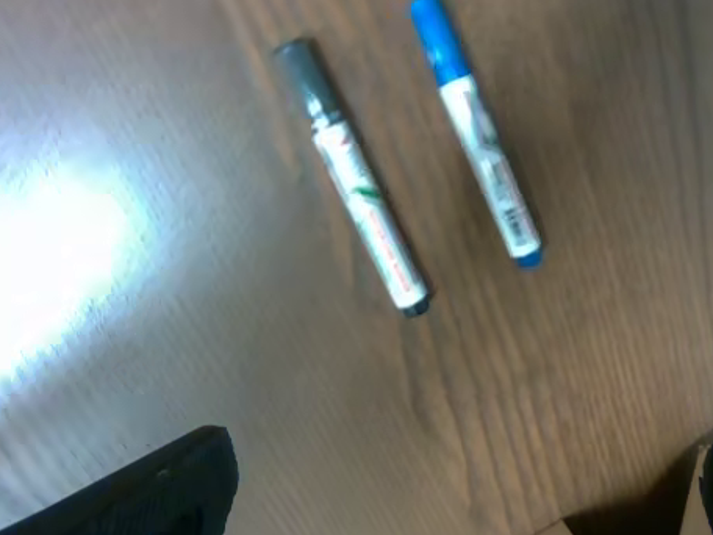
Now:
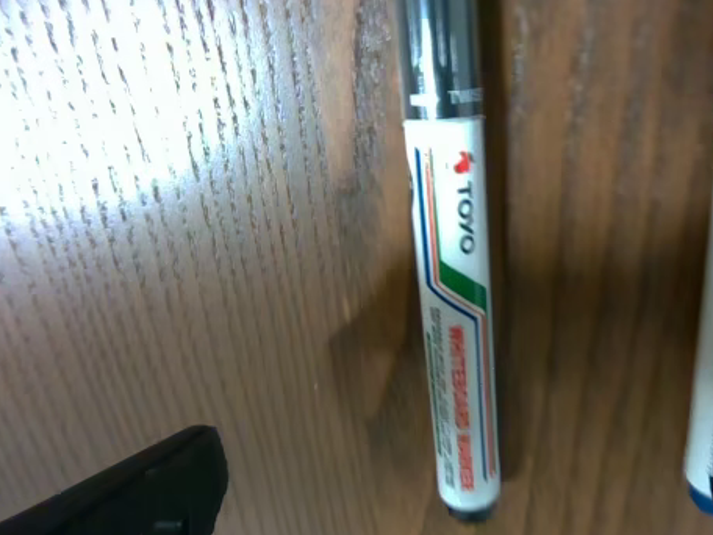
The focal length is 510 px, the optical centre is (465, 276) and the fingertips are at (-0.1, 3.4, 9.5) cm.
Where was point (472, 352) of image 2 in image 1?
[382, 220]
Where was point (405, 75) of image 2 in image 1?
[307, 117]
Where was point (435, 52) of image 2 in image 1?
[316, 103]
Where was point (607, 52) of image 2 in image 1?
[384, 80]
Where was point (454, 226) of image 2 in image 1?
[350, 168]
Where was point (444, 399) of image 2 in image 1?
[378, 250]
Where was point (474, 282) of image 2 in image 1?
[368, 189]
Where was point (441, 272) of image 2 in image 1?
[353, 191]
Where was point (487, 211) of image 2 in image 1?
[364, 158]
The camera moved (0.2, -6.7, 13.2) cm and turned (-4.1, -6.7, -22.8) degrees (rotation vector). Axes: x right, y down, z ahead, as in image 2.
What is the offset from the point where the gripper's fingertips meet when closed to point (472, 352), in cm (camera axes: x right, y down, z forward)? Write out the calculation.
In image 1: (382, 220)
Lens distortion: small
With the camera's turn undone = (382, 220) rotated by (4.1, 6.7, 22.8) degrees = (476, 168)
Parallax in y = 168 - 352 = -184 px
Pixels from centre = 168 - 276 = -108 px
Depth = (focal length · move down - pixels from centre · move ahead) / parallax = (510 · (-6.7) - (-108) · 13.2) / (-184) = (-3417 - (-1425.6)) / (-184) = -1991.4 / (-184) = 10.8 cm
Right of the camera = (x - centre x) · depth / focal length = (472 - 465) · 10.8 / 510 = 0.1 cm
Down from the camera = (y - centre y) · depth / focal length = (352 - 276) · 10.8 / 510 = 1.6 cm
From the fingertips = (right, down, depth) - fingertips = (0.1, 1.6, 10.8) - (-0.1, 3.4, 9.5) = (0.2, -1.8, 1.3) cm
If I closed now, would that point be between the fingertips? no
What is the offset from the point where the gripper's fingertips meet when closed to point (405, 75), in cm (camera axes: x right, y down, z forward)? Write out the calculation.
In image 1: (307, 117)
Lens distortion: too large to triangulate
Estimated depth ≈ 9.1 cm
Right of the camera = (x - centre x) · depth / focal length = (405 - 465) · 9.1 / 510 = -1.1 cm
Down from the camera = (y - centre y) · depth / focal length = (75 - 276) · 9.1 / 510 = -3.6 cm
From the fingertips = (right, down, depth) - fingertips = (-1.1, -3.6, 9.1) - (-0.1, 3.4, 9.5) = (-1.0, -7.0, -0.4) cm
If I closed now, would that point be between the fingertips? no
